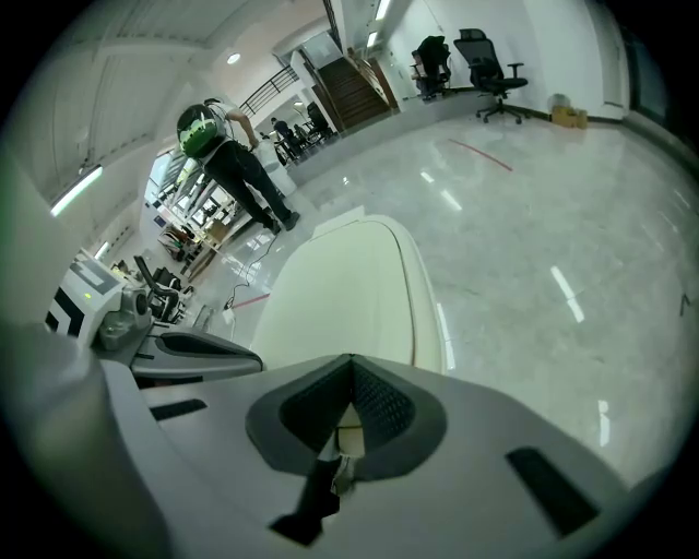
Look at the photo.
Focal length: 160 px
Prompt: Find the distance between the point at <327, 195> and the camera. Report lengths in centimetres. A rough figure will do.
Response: Somewhere near 156 cm.

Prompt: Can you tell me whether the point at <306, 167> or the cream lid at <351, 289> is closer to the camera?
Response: The cream lid at <351, 289> is closest.

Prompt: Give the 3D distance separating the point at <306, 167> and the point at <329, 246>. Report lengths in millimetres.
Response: I'd say 2804 mm.

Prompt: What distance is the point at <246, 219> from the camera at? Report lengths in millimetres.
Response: 2455 mm, roughly.

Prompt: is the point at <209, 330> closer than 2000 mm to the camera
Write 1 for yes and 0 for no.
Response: 1

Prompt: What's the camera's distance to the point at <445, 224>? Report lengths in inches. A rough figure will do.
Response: The depth is 26 in.

